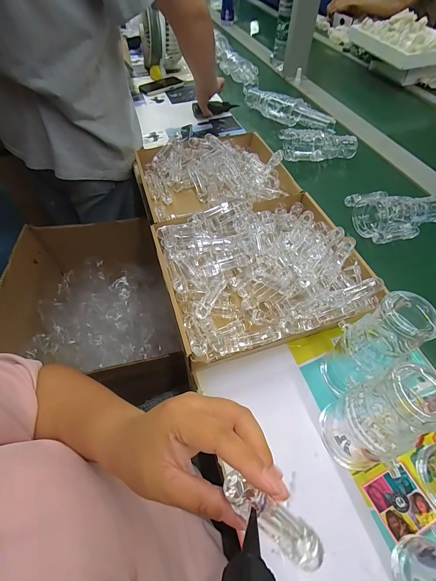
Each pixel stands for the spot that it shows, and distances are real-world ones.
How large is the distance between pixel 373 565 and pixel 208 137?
2.547 ft

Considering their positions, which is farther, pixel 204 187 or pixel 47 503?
pixel 204 187

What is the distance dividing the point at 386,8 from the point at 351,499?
2189 millimetres

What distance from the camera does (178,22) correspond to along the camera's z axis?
1.980 feet

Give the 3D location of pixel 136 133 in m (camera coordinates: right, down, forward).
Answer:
(-0.212, -0.408, 0.760)

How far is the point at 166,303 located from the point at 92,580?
0.696 m

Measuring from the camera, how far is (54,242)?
789 millimetres

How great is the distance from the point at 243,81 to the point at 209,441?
4.166 feet

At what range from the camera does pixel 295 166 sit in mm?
769

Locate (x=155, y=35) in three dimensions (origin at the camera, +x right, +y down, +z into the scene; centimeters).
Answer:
(-21.1, -86.5, 98.9)

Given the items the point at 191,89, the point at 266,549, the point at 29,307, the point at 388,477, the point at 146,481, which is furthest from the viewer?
the point at 191,89

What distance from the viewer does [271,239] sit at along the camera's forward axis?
511 mm

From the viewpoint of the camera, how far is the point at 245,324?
0.455 metres

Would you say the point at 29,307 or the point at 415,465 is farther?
the point at 29,307

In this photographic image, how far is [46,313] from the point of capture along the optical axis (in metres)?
0.737

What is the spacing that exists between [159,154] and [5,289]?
1.593ft

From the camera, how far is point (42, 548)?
19.3 centimetres

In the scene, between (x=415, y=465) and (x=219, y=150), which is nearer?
(x=415, y=465)

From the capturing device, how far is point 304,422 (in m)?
0.383

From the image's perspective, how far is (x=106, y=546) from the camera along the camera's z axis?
0.754 feet

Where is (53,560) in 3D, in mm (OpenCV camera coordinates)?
(-110, 180, 194)

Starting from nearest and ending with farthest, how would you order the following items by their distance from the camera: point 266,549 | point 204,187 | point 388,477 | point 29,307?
1. point 266,549
2. point 388,477
3. point 204,187
4. point 29,307

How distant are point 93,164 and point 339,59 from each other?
1.395 m
